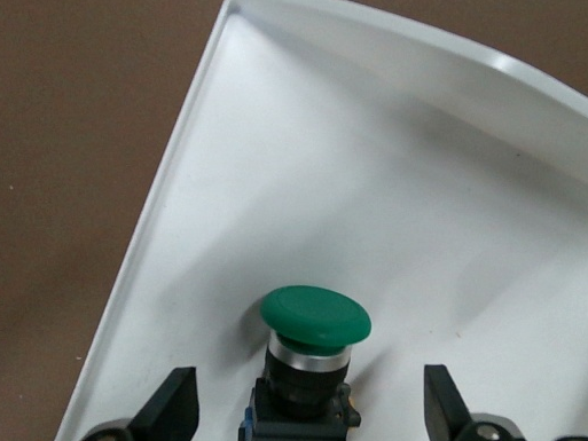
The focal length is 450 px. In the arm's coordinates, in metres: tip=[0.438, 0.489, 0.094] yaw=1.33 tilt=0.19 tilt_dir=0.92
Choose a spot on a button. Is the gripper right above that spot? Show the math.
Button: at (314, 324)
Going straight down, the gripper lands at: (310, 378)
Offset right in the picture: about 0.000 m
Offset up in the picture: about 0.028 m
Picture right, in the arm's axes = (cos(yaw), sin(yaw)) = (cos(1.33), sin(1.33)) = (0.238, 0.971)
Picture up, in the arm's axes = (-sin(yaw), cos(yaw)) = (-0.971, 0.238)
Move = offset right * picture right + offset up * picture up = 0.000 * (0.238, 0.971) + 0.028 * (-0.971, 0.238) = (-0.027, 0.007) m
Target = tip + move = (0.438, 0.489) + (-0.027, 0.007) = (0.411, 0.496) m
Distance to move = sqrt((-0.027)^2 + 0.007^2) = 0.028 m
Lined up (within 0.02 m)? 0.028 >= 0.02, so no
